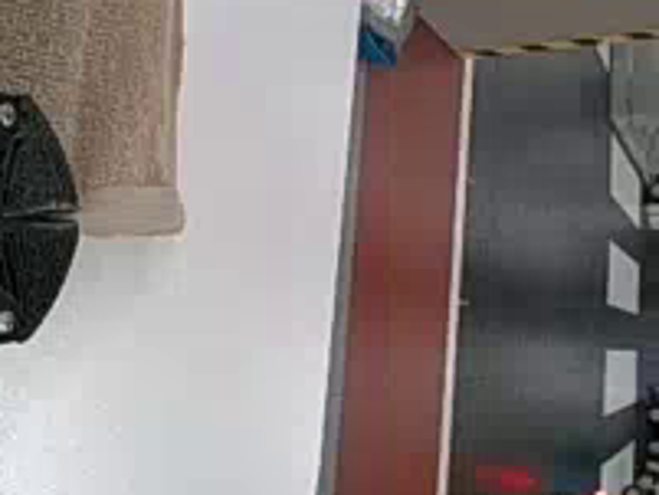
Input: depth from camera for the spot at pixel (x=418, y=198)
[cm]
Output: 257 centimeters
Input: what depth is the spot at pixel (x=618, y=421) at
[cm]
Output: 677 centimeters
Input: distance from the spot at pixel (x=621, y=326) to the spot at pixel (x=126, y=408)? [cm]
Output: 724 centimeters
Input: In this picture, how far from the camera is the spot at pixel (x=375, y=195)? [cm]
Output: 226 centimeters
Input: Is distance camera to the spot at pixel (x=126, y=408) smaller than 70 centimeters?
Output: yes
Input: Is the spot at pixel (x=618, y=86) set back farther from the camera than the spot at pixel (x=349, y=457)?
Output: yes
Input: Tell me the distance from the viewpoint to the spot at pixel (x=621, y=326). [cm]
Output: 690 centimeters
Input: Can you measure the spot at pixel (x=349, y=457) to the spot at pixel (x=618, y=86)? [cm]
Output: 532 centimeters
